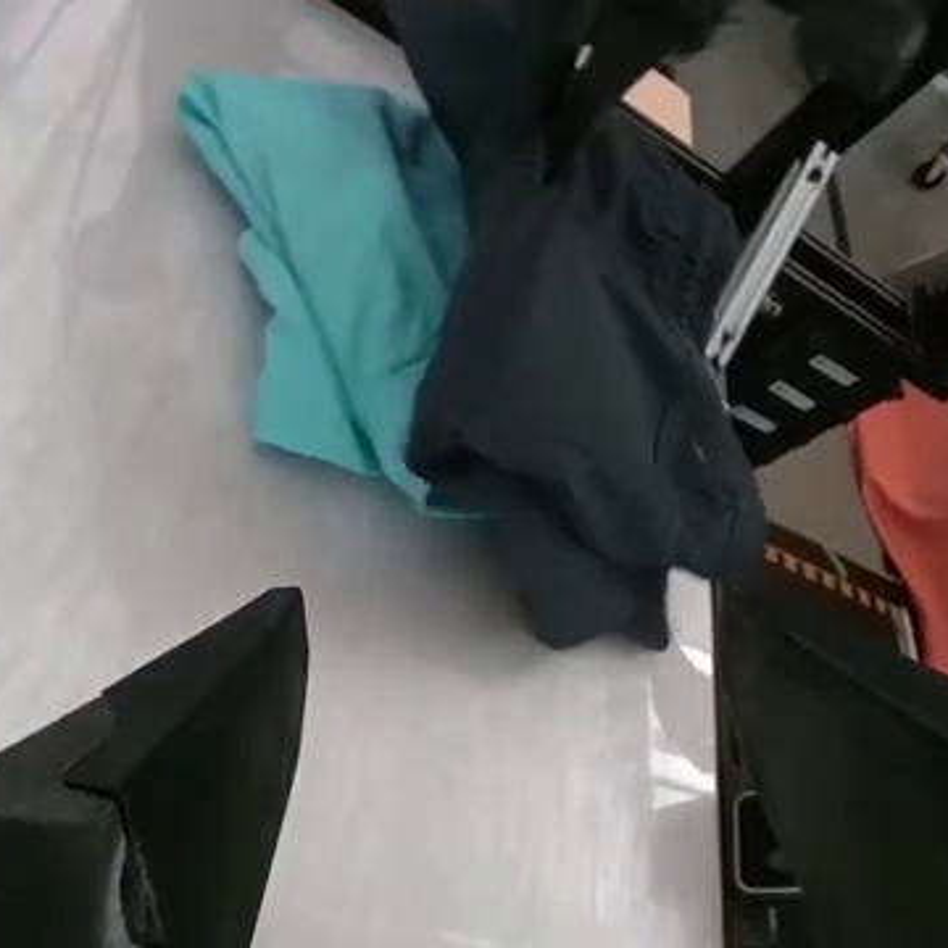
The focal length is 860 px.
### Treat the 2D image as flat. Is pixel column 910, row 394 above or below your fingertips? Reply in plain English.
In the 2D image, pixel column 910, row 394 is above the fingertips.

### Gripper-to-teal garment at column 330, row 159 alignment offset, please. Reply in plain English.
That's 6.1 centimetres left and 6.2 centimetres up.

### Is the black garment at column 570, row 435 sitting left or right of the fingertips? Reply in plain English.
Right, no doubt.

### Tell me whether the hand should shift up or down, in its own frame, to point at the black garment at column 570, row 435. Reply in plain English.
The gripper should go down.

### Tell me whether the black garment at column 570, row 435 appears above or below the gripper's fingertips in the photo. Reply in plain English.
In the photo, the black garment at column 570, row 435 is above the gripper's fingertips.

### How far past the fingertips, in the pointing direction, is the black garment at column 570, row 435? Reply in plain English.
Close to 23.1 centimetres.

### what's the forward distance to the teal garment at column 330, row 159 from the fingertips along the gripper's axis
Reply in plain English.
33.6 centimetres forward.

